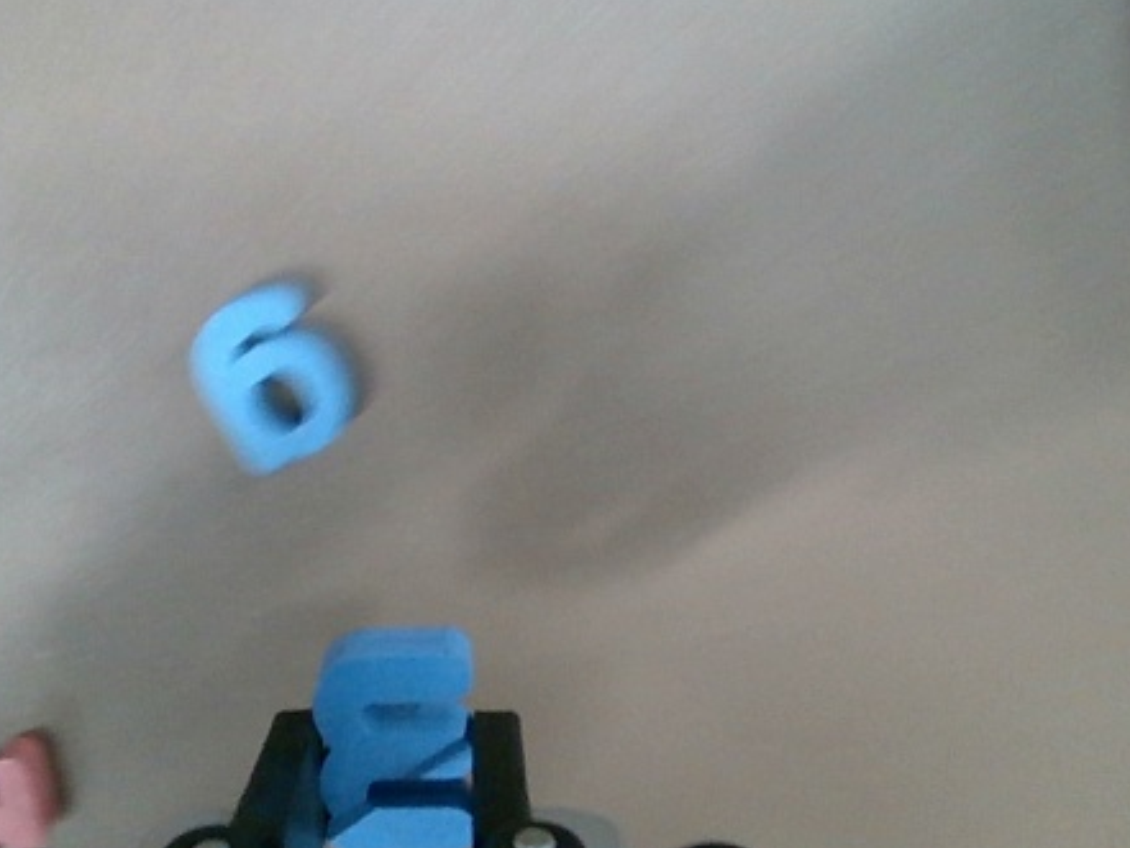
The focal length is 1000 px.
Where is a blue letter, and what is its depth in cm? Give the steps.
Pixel: (270, 380)
Opposite edges: (229, 303), (315, 451)
Span in the image = sqrt((315 - 229)^2 + (451 - 303)^2) = 171 px
Real span ≈ 3.2 cm
Depth = focal length * real span / span in the image = 1000 * 3.2 / 171 = 18.7 cm
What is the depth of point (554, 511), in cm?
20.2
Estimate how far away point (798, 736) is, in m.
0.220
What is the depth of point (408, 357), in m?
0.192
